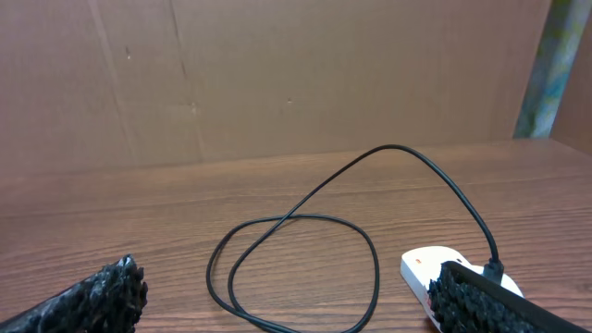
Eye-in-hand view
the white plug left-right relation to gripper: Right.
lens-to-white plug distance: 304 millimetres.
